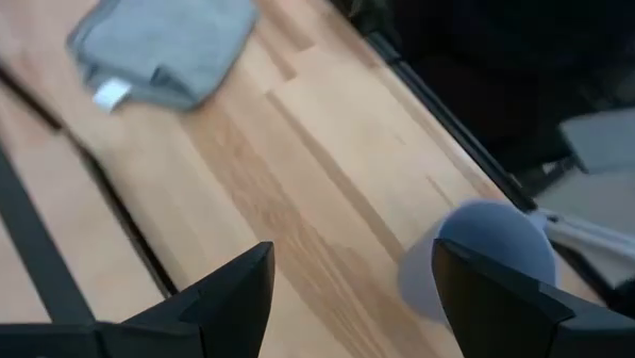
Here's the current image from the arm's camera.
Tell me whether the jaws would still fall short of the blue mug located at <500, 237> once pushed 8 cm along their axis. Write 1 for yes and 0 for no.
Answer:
1
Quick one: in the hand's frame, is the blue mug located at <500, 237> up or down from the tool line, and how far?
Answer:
down by 6.7 cm
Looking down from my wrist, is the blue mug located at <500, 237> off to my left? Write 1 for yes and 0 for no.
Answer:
0
